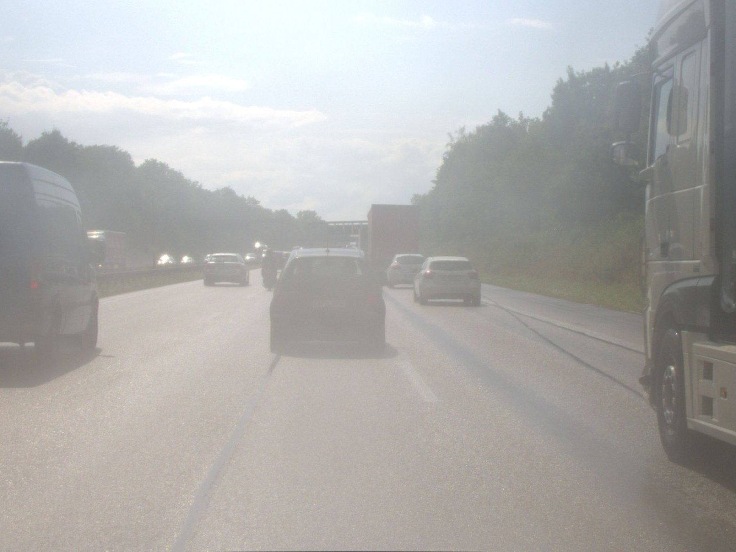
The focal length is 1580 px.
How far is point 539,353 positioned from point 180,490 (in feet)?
46.1

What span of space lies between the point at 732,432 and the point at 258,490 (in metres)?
2.99

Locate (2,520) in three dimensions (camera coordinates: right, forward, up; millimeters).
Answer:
(-2013, 8649, -1337)

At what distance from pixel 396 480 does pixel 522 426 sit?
3.30m

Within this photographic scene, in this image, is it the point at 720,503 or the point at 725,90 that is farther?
the point at 725,90

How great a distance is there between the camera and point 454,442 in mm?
12468

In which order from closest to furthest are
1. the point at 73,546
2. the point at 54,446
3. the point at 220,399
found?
1. the point at 73,546
2. the point at 54,446
3. the point at 220,399

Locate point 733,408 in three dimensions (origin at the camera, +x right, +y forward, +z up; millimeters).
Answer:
(2275, 9860, -820)

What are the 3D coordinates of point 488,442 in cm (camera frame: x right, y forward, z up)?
(94, 1229, -129)

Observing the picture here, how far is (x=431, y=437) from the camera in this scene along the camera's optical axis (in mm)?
12848

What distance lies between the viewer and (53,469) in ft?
34.7

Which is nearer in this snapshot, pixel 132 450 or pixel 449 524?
pixel 449 524

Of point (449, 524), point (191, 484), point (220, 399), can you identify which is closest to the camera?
point (449, 524)

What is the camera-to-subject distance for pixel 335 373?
1939 cm

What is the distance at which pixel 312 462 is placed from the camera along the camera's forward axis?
36.9ft

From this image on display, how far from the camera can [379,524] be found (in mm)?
8730

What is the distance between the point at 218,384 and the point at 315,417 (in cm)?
390

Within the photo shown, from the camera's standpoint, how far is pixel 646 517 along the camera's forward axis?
30.1 ft

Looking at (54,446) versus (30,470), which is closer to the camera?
(30,470)

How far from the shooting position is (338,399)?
1606 centimetres

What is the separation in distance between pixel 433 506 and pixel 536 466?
1.91m

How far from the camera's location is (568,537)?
8.44 m

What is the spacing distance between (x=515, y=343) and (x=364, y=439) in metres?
13.3
